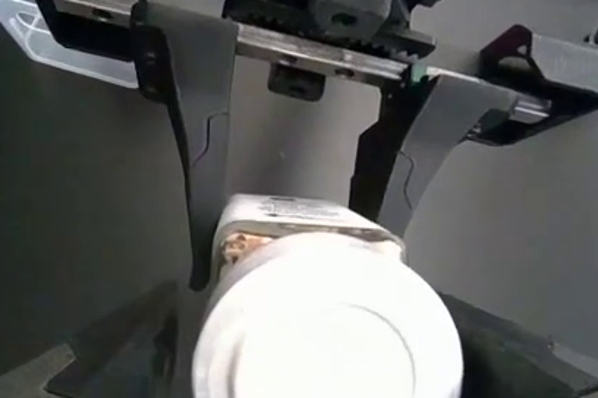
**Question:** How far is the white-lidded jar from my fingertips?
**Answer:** About 39 millimeters

